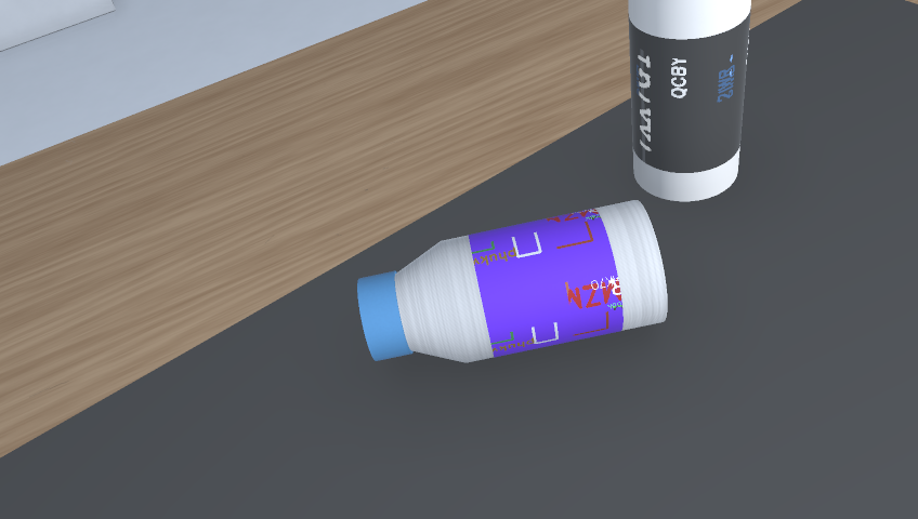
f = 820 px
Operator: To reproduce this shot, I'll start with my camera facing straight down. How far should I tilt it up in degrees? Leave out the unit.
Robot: 47
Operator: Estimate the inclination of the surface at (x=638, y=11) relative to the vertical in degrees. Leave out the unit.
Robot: 0
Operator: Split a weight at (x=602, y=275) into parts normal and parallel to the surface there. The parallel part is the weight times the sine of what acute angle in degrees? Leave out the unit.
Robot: 49
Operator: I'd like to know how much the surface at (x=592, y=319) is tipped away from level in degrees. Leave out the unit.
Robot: 89
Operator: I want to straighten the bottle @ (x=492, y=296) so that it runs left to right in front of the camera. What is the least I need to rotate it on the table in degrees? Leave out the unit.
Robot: 7
